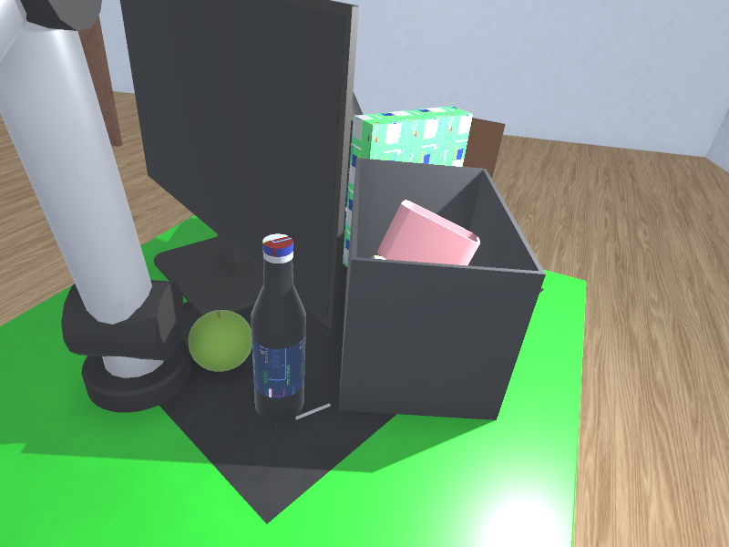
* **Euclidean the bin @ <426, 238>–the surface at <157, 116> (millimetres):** 544
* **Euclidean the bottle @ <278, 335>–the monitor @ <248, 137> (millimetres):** 274
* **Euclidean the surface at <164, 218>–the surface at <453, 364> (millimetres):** 2103
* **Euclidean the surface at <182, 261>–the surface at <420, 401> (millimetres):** 488
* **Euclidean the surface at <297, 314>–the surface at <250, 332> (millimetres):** 145
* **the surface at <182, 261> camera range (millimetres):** 850
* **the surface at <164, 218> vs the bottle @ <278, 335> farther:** surface at <164, 218>
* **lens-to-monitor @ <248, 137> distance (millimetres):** 635
